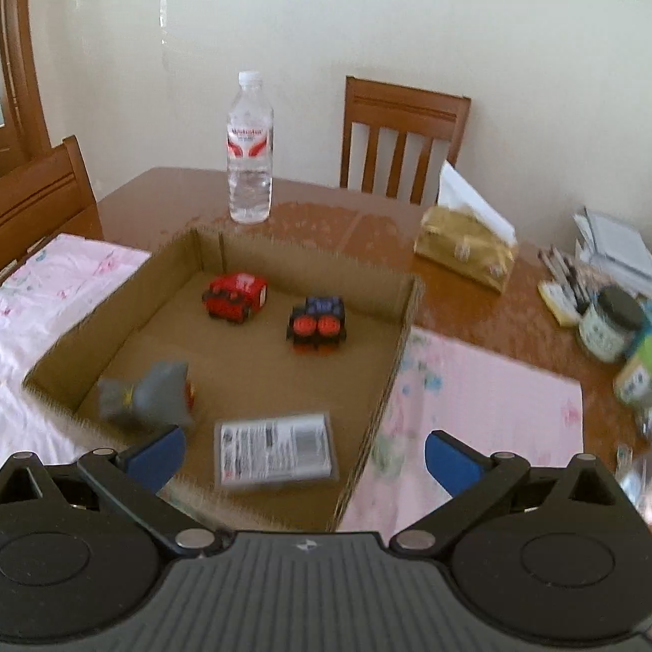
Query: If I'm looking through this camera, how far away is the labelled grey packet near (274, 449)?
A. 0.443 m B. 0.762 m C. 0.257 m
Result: C. 0.257 m
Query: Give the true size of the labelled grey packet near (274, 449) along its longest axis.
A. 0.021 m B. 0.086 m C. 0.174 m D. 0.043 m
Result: B. 0.086 m
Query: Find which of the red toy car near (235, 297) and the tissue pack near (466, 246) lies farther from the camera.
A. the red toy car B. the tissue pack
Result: B. the tissue pack
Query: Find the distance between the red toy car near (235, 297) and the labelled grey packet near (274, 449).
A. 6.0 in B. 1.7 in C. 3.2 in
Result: A. 6.0 in
